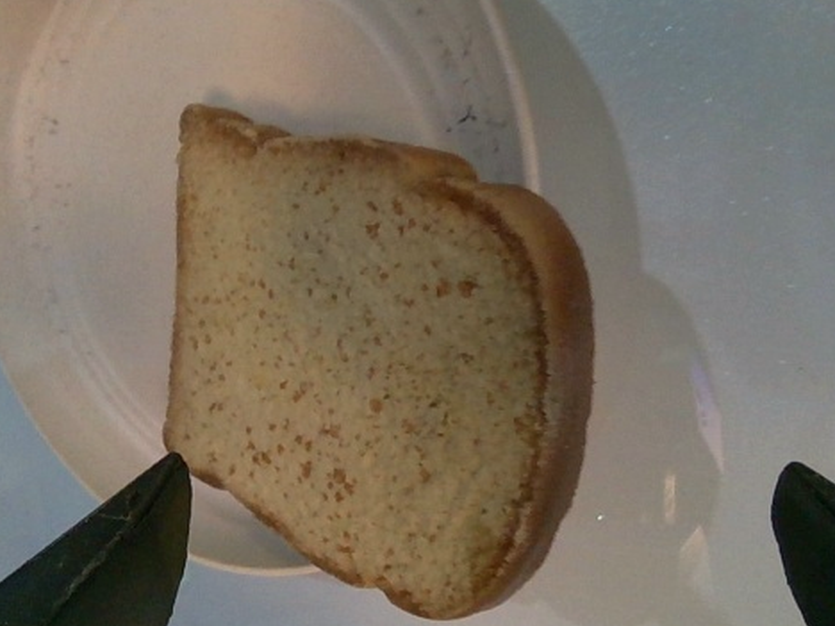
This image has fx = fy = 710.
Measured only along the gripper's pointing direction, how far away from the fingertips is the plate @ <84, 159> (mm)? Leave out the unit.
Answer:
183
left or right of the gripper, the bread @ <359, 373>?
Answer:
left
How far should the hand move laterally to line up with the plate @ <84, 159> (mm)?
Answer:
left 135
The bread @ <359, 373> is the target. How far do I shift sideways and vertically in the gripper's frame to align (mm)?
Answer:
left 24; down 28
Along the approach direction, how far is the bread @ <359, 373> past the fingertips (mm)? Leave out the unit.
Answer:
70
